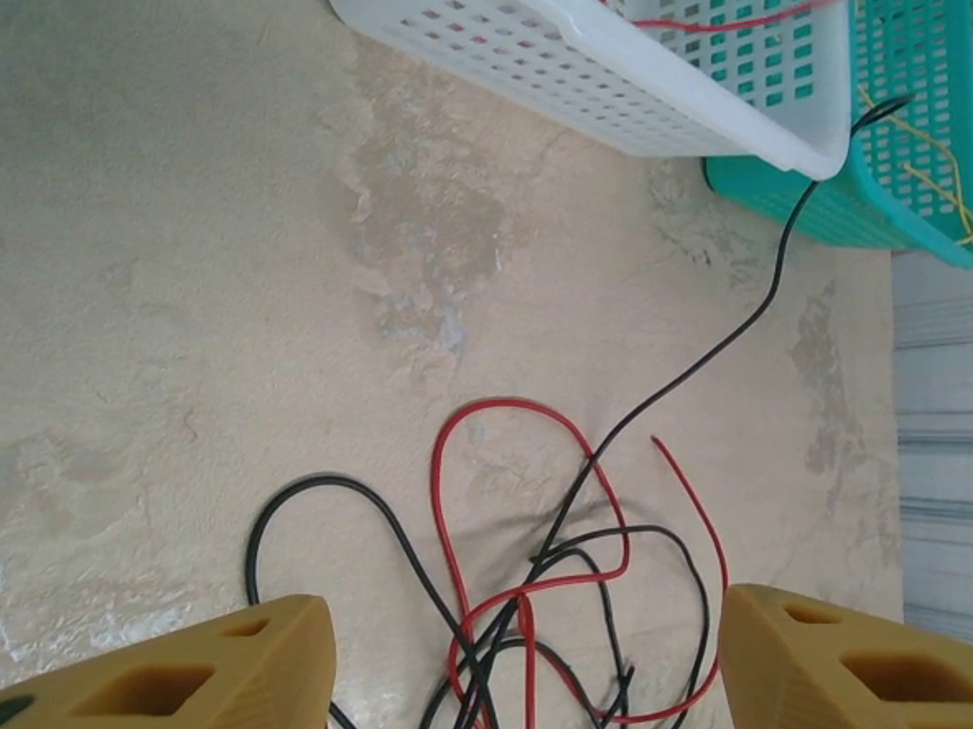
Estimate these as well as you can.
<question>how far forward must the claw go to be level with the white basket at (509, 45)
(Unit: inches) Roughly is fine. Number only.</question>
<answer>7</answer>
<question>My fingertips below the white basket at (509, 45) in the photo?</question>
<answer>yes</answer>
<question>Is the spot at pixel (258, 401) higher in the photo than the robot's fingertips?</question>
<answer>yes</answer>
